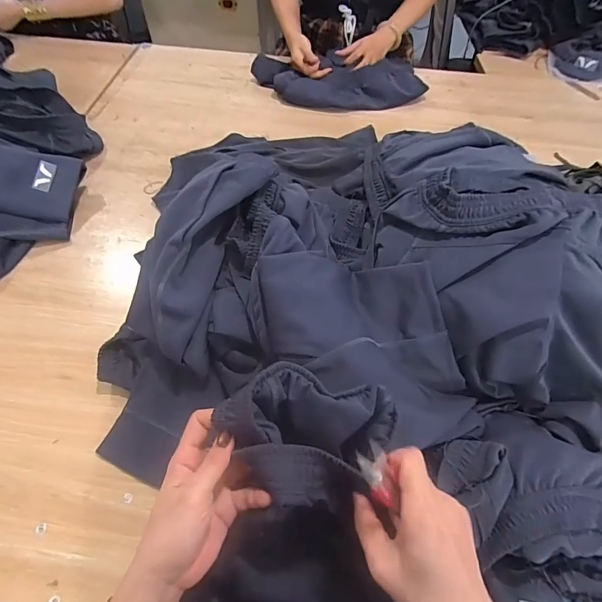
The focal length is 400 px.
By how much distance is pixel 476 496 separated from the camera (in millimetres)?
380

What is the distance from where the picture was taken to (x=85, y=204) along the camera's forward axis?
71.9cm

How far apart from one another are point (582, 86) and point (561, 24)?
0.242m

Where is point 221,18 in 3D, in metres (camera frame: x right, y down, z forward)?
(-0.350, -1.247, 1.764)

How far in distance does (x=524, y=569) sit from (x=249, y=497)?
0.301 m

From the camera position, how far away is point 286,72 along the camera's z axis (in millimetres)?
909

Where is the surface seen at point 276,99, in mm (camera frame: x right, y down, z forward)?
(-57, -468, 930)

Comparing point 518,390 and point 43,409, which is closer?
point 518,390

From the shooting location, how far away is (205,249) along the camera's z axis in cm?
50.5

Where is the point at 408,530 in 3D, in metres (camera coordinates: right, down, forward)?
(0.073, 0.155, 0.270)

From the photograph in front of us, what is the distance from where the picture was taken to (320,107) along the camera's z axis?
0.906 m

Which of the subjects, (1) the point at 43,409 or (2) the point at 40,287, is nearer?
(1) the point at 43,409

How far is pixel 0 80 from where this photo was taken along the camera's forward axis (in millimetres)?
697

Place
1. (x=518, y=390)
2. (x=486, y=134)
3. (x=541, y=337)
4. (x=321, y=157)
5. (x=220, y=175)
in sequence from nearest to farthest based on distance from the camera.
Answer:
(x=541, y=337) < (x=518, y=390) < (x=220, y=175) < (x=486, y=134) < (x=321, y=157)

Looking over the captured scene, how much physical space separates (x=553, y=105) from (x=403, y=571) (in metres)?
1.087

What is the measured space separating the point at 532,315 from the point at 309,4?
3.477 ft

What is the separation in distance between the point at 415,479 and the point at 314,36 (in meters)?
1.156

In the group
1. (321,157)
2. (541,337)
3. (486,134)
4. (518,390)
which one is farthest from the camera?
(321,157)

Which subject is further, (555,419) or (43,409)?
(43,409)

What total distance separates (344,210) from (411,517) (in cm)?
41.5

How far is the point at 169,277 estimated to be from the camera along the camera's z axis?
0.479 metres

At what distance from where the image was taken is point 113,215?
2.338ft

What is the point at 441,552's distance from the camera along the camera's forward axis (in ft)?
0.862
